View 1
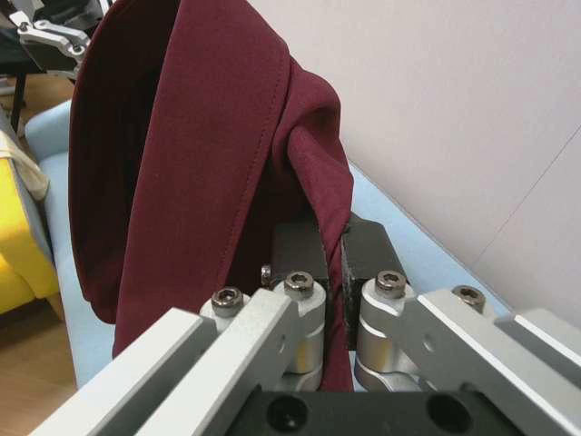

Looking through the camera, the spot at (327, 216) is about 6 inches away.
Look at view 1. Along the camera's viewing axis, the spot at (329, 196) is 6 inches out.
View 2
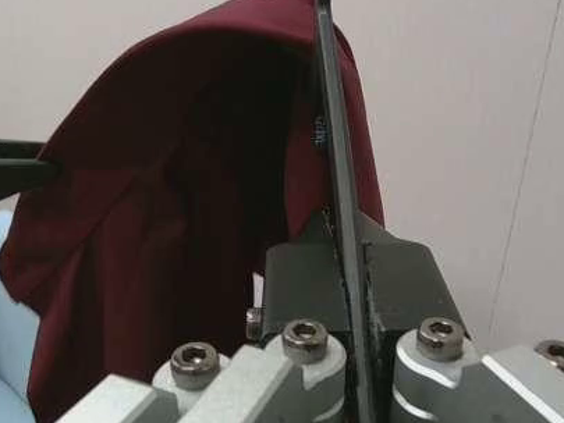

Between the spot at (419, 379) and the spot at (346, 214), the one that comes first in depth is the spot at (419, 379).
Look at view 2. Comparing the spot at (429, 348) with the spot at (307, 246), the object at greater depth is the spot at (307, 246).
